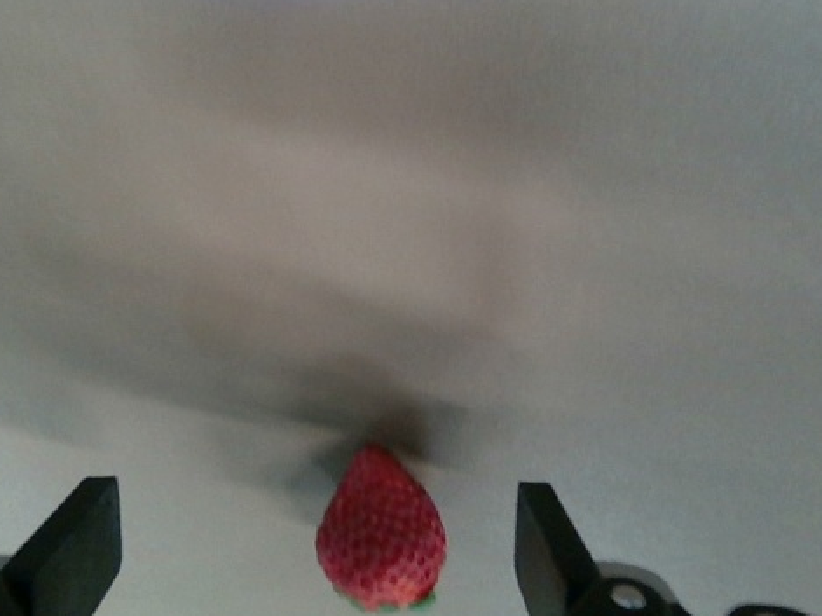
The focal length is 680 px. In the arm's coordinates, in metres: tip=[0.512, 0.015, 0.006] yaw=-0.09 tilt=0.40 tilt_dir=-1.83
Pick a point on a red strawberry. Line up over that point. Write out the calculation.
Red strawberry: at (383, 536)
Spot straight below the gripper: (324, 496)
Offset right in the image ≈ 0.014 m
Offset up in the image ≈ -0.003 m
Image right, in the arm's axes = (cos(yaw), sin(yaw)) = (cos(-0.09), sin(-0.09)) = (0.996, -0.090)
Image up, in the arm's axes = (-sin(yaw), cos(yaw)) = (0.090, 0.996)
Move = offset right * image right + offset up * image up = 0.014 * (0.996, -0.090) + (-0.003) * (0.090, 0.996) = (0.014, -0.004) m
Goal = tip + move = (0.512, 0.015) + (0.014, -0.004) = (0.526, 0.011) m
Length of the move = sqrt(0.014^2 + (-0.004)^2) = 0.015 m
Already lined up (within 0.02 m)? 0.015 < 0.02, so yes
